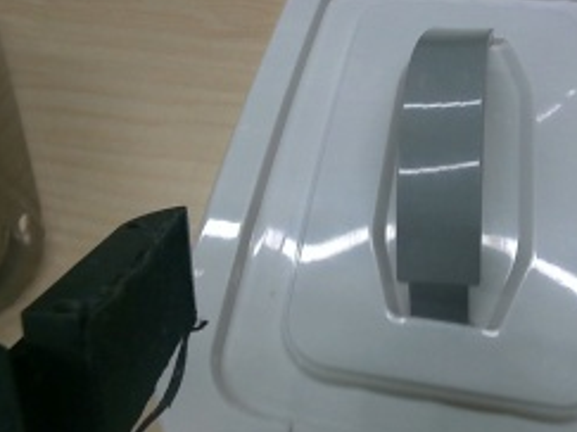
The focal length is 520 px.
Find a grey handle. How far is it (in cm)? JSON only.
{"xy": [452, 169], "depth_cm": 14.2}
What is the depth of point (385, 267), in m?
0.179
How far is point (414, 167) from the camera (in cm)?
14.5
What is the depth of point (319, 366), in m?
0.163
